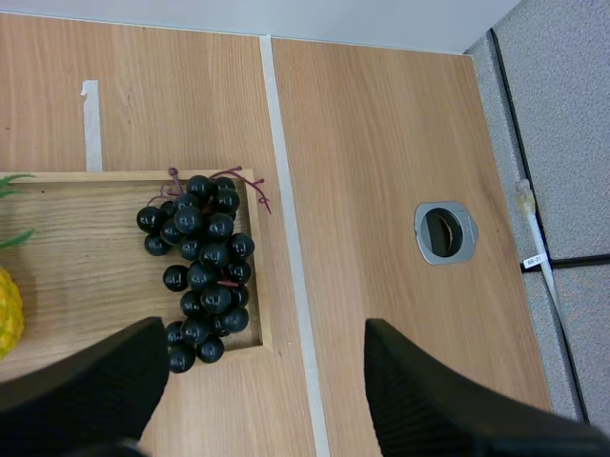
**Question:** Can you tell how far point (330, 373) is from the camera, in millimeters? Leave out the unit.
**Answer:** 342

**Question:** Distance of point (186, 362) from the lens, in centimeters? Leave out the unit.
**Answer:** 26.9

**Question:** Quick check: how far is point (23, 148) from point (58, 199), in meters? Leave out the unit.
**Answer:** 0.055

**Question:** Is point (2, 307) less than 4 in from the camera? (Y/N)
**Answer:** N

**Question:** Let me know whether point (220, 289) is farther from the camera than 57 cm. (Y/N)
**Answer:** N

